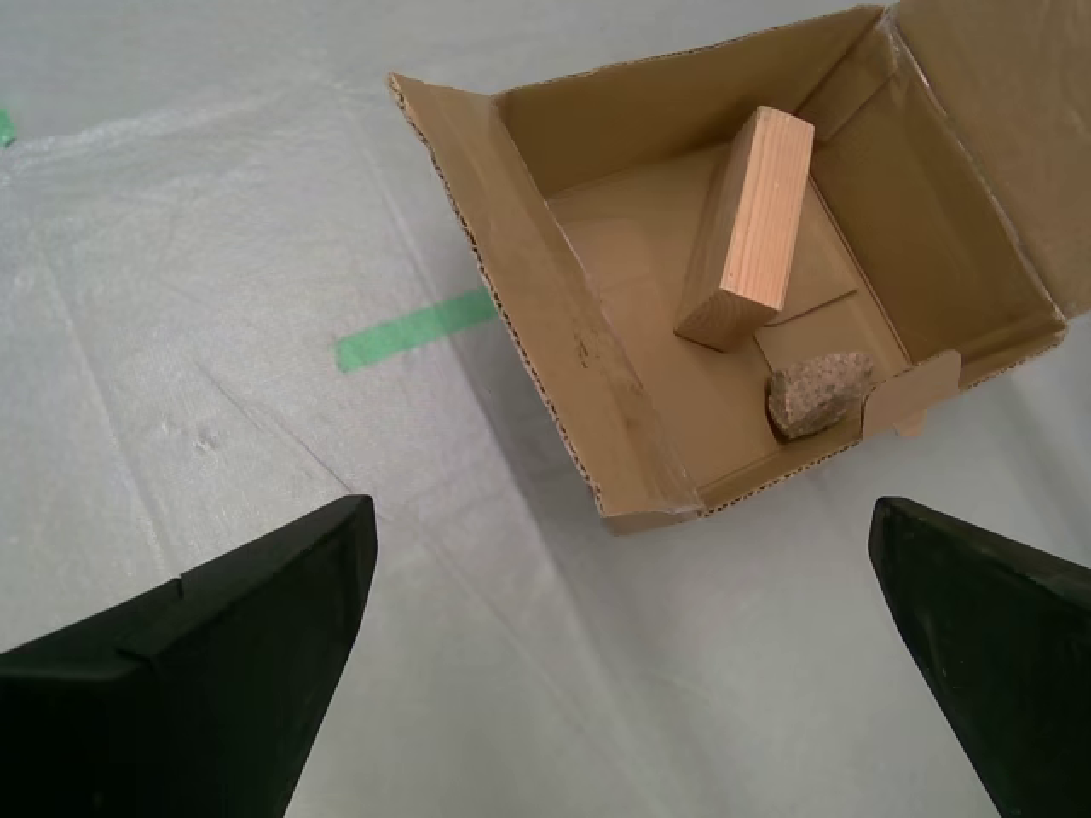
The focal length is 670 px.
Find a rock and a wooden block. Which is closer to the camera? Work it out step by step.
Rock: at (812, 392), depth ≈ 38.4 cm
Wooden block: at (740, 263), depth ≈ 34.7 cm
Comparison: 34.7 < 38.4
Closer: wooden block
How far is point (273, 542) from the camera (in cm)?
8.5
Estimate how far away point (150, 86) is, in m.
0.373
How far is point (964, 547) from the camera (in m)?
0.084
